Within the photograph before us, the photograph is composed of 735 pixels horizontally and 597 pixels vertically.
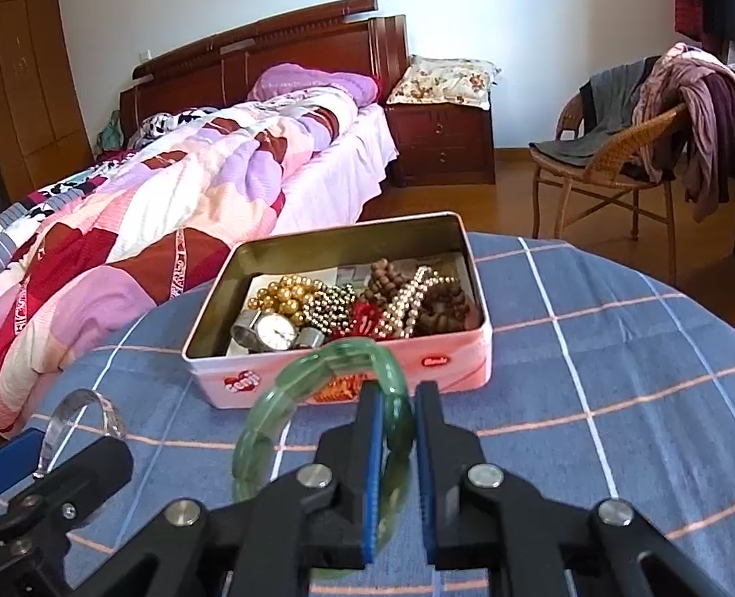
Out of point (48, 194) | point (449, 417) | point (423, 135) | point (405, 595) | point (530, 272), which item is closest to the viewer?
point (405, 595)

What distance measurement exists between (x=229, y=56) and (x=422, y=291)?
2.551 m

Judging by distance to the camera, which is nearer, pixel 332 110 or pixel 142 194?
pixel 142 194

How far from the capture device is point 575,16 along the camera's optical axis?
1.764 meters

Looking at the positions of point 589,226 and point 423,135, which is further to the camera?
point 423,135

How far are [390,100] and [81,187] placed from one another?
1.498 m

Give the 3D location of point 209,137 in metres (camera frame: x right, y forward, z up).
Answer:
(-0.616, 1.483, 0.612)

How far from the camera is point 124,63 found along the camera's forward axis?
247.2 centimetres

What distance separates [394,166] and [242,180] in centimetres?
142.4

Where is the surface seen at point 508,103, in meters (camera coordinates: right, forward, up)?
(0.798, 2.163, 1.115)

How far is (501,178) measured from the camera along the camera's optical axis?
2.154 metres

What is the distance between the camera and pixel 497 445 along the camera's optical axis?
22.0 centimetres

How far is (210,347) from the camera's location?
0.300 meters

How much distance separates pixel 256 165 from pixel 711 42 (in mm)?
2095

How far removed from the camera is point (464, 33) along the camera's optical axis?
1989 millimetres

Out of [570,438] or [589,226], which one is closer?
[570,438]

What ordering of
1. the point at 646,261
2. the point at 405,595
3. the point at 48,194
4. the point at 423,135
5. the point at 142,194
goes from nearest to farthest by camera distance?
the point at 405,595 < the point at 142,194 < the point at 646,261 < the point at 48,194 < the point at 423,135

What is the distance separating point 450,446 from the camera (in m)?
0.085

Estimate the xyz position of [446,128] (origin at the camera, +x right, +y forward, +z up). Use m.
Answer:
(0.391, 1.993, 0.850)

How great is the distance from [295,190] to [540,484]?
1064mm

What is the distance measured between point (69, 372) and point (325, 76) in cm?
195.9

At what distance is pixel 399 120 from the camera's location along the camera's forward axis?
2032mm

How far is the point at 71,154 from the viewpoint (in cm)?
273.7
